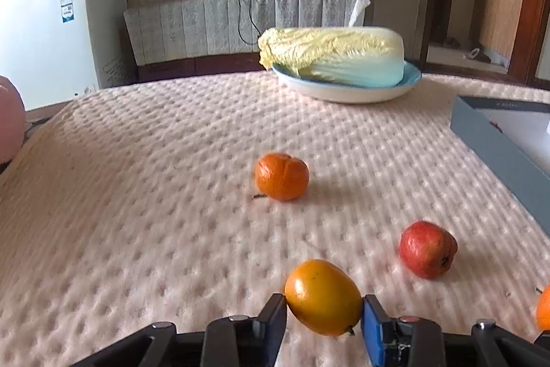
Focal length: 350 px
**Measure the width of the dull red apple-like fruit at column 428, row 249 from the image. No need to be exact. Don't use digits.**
four centimetres

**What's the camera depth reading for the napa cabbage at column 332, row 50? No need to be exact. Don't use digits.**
forty-one centimetres

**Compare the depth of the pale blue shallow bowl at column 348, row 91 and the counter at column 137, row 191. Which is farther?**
the pale blue shallow bowl

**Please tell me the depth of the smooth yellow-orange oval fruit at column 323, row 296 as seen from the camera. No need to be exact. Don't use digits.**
fourteen centimetres

